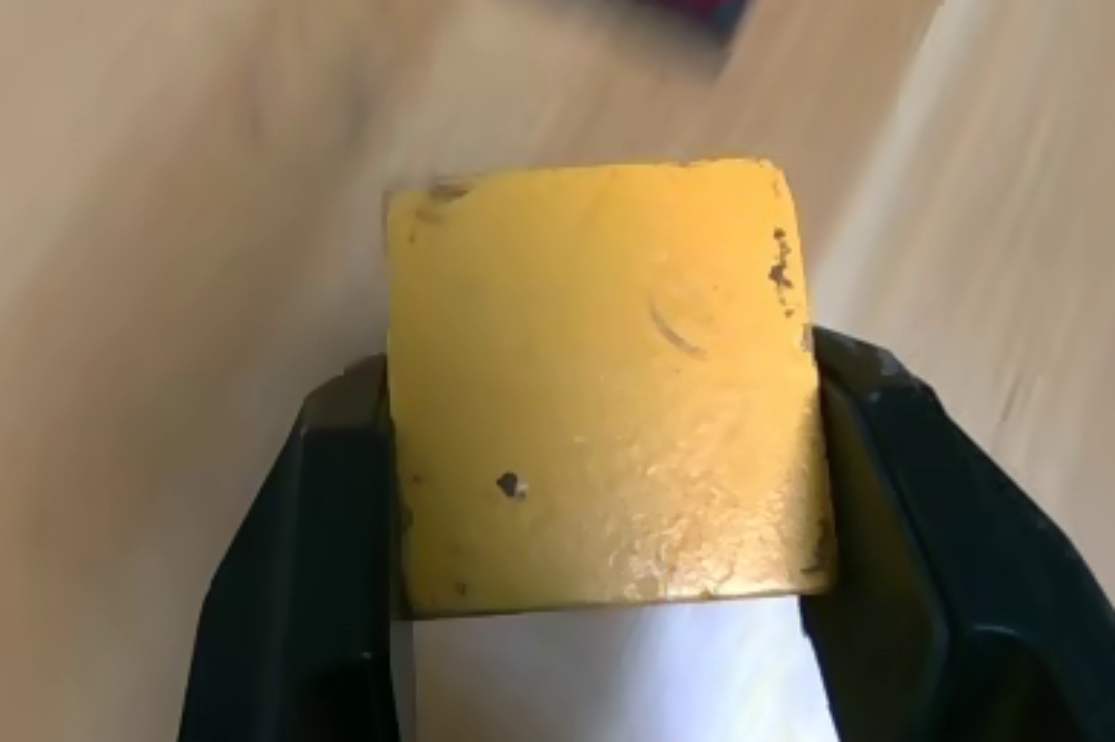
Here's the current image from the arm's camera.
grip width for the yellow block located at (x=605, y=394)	4.0 centimetres.
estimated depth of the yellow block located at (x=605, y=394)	10.4 centimetres.
